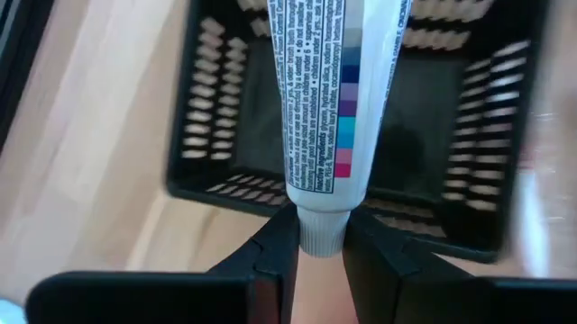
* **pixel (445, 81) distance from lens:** 163 mm
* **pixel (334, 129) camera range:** 72 mm
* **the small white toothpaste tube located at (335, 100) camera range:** 68 mm
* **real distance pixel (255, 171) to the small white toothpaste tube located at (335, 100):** 124 mm
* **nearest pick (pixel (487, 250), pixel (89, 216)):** Pixel (487, 250)
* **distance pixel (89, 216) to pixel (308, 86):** 228 mm
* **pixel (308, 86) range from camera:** 68 mm
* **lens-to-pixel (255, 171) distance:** 187 mm
